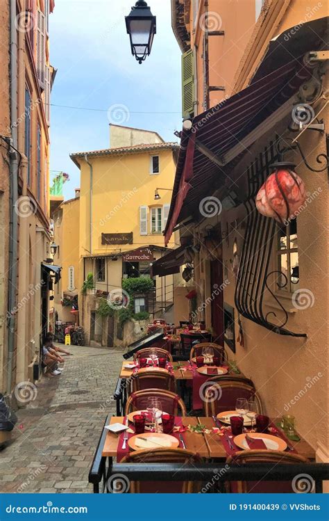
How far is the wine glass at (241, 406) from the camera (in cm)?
392.0
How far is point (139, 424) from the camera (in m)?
3.674
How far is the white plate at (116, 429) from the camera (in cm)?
371.3
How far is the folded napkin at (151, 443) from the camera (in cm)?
340.6
